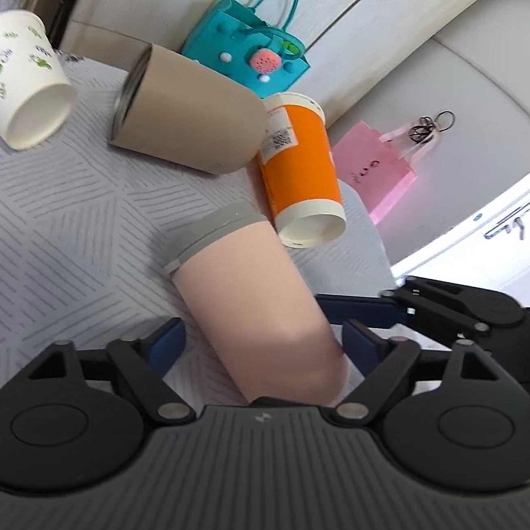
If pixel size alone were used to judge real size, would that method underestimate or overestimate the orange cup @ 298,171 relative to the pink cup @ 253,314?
Underestimate.
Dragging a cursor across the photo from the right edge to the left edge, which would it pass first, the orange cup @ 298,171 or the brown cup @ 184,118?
The orange cup.
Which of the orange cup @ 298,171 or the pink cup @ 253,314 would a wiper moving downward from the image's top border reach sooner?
The orange cup.
